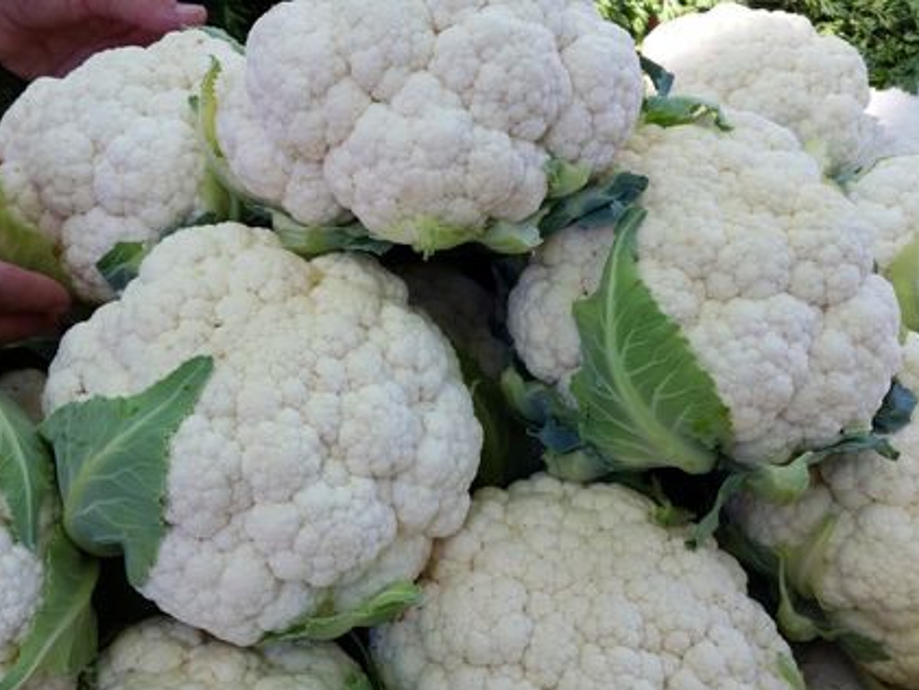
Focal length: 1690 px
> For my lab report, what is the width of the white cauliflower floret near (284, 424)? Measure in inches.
~6.3 in
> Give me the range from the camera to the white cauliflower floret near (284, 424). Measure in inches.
~25.4 in
